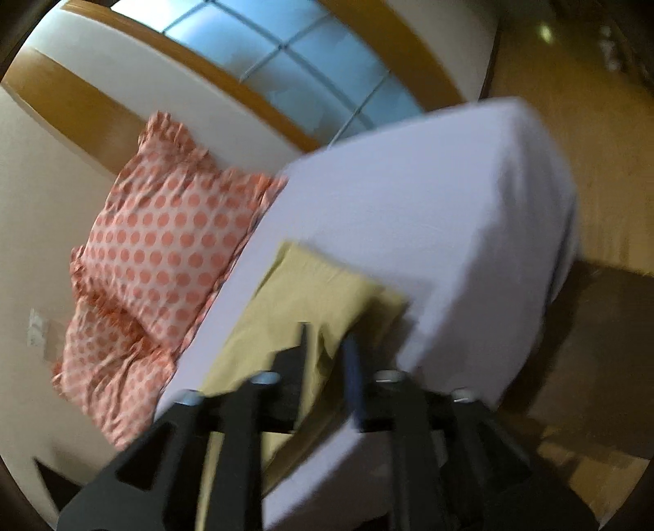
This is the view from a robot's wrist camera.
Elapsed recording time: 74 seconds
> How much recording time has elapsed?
The elapsed recording time is 74 seconds.
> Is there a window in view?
Yes, there is.
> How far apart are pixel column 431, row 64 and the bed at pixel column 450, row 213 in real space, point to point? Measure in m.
~1.406 m.
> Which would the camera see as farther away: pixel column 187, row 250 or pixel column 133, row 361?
Pixel column 133, row 361.
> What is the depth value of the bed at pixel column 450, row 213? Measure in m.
~0.139 m.
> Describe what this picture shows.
A robot gripper reaches toward a folded yellowish cloth on a bed with a light sheet and polka-dot pillows, in a room with a wooden floor.
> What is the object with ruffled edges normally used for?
It is a pillow, normally used to rest your head on.
